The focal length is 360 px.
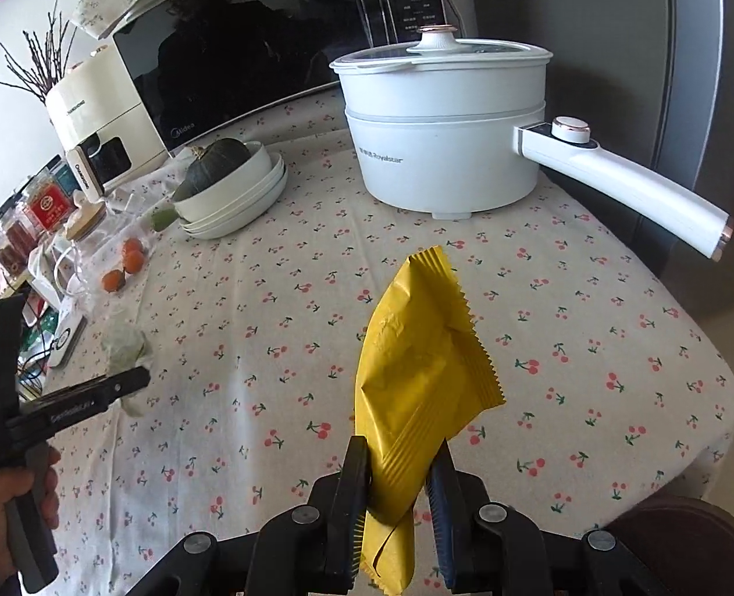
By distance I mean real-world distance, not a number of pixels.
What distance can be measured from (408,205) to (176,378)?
0.299m

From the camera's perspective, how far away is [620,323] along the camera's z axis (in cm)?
23.7

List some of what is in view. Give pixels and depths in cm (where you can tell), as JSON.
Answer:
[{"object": "brown stool", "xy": [686, 563]}, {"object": "white electric pot", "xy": [442, 145], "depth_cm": 30.8}, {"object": "yellow snack wrapper", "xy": [419, 371], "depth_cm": 10.6}]

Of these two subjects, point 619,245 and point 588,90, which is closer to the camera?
point 619,245

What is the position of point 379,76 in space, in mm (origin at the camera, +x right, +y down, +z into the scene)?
(6, -200, 276)

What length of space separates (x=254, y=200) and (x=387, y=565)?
17.04 inches

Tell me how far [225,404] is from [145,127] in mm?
563

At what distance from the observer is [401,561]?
89 mm

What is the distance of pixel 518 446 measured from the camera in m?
0.193

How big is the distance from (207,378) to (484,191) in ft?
1.066

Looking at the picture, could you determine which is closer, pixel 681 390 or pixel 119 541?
pixel 681 390

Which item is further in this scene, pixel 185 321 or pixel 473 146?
pixel 185 321

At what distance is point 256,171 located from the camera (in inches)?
17.31

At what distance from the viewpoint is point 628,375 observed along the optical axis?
0.204 m

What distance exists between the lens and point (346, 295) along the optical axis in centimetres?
32.4

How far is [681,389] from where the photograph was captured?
0.597 ft

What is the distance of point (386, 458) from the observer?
0.096 m

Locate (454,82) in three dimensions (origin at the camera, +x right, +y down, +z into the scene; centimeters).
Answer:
(6.8, -18.8, 26.0)
